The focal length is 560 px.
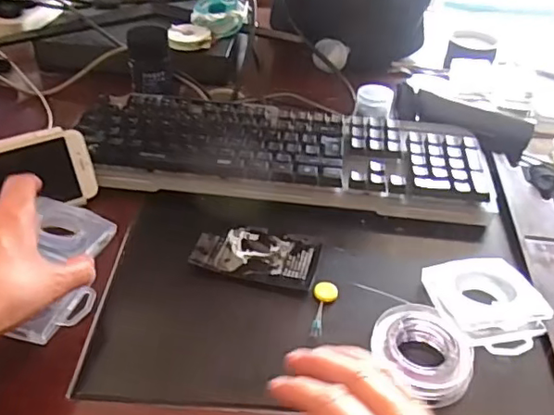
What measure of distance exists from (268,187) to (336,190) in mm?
66

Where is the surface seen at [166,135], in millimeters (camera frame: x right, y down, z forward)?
(-114, -74, 583)

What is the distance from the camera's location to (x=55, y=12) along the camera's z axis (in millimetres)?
832

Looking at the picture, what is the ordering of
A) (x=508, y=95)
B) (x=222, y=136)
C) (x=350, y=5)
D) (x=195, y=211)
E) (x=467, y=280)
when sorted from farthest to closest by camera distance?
(x=350, y=5), (x=508, y=95), (x=222, y=136), (x=195, y=211), (x=467, y=280)

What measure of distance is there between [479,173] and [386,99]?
7.51 inches

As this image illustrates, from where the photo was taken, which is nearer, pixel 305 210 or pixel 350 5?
pixel 305 210

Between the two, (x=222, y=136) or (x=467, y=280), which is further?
(x=222, y=136)

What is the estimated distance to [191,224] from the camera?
51.2cm

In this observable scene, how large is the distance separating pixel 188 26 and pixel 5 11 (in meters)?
0.28

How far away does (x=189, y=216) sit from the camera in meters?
0.52

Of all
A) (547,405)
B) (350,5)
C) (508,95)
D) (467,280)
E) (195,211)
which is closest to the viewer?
(547,405)

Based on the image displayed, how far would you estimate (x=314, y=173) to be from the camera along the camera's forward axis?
551 mm

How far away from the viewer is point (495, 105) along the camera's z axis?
0.69 metres

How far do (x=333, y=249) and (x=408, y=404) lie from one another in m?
0.21

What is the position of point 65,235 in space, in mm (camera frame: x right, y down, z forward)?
(-176, 24, 470)

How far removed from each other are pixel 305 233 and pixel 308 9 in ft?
1.33

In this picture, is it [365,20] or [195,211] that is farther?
[365,20]

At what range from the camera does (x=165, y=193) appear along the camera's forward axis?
0.54 m

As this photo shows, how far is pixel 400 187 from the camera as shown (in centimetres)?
54.4

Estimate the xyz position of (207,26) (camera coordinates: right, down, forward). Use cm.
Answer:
(-9.3, -24.2, 75.4)

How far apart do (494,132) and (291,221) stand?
0.28 m

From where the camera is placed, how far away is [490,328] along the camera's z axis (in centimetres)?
43.3

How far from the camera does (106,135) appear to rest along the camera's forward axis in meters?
0.58
